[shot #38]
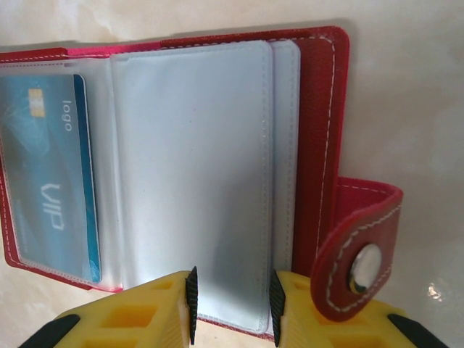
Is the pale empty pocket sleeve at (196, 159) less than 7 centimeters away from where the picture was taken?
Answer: No.
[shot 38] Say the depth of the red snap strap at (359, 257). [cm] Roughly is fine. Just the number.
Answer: 6
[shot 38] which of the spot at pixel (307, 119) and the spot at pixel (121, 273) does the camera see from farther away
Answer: spot at pixel (121, 273)
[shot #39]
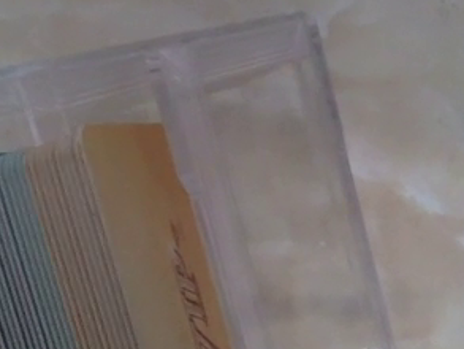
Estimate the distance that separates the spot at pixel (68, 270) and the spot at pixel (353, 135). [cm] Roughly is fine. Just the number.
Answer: 11
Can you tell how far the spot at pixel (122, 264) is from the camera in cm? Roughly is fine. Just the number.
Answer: 9
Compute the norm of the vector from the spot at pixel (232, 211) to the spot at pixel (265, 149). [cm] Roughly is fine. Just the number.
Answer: 2
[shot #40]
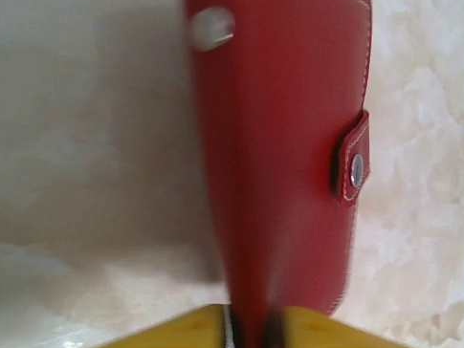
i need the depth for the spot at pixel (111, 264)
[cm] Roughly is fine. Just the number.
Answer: 11
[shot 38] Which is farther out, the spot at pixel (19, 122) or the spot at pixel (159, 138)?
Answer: spot at pixel (19, 122)
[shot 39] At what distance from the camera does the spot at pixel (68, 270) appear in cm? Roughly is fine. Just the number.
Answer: 9
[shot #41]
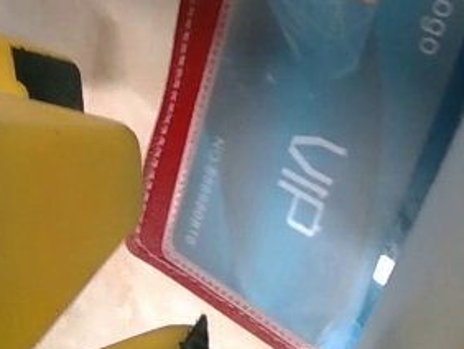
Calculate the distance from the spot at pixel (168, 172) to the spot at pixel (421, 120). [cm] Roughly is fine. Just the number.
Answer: 7
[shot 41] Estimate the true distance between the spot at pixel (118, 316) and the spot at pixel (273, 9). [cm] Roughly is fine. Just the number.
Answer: 10
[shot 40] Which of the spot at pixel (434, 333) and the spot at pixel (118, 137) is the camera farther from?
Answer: spot at pixel (434, 333)
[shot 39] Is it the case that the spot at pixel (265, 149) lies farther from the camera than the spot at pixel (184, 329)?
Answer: Yes.
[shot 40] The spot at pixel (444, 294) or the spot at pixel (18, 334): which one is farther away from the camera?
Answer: spot at pixel (444, 294)
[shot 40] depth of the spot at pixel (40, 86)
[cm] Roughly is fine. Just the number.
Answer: 9
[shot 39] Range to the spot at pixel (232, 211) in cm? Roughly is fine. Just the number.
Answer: 16
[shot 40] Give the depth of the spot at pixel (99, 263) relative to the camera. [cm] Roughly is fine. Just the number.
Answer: 10
